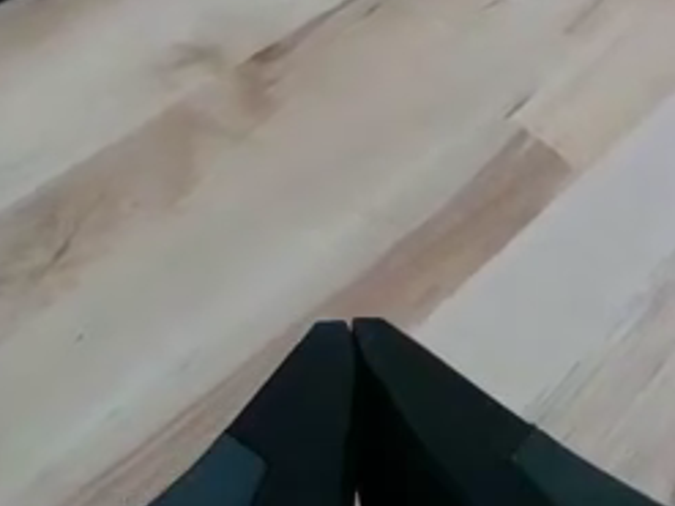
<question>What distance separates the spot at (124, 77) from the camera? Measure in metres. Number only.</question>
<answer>0.352</answer>
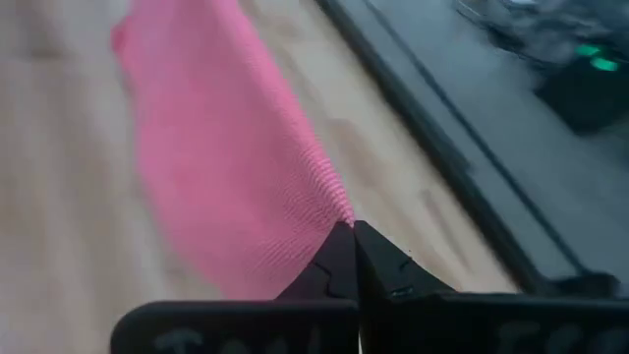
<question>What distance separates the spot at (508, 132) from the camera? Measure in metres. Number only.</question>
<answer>1.973</answer>
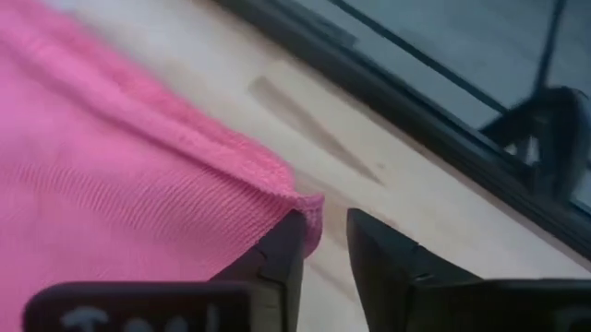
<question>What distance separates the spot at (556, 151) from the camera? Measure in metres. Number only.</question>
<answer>0.188</answer>
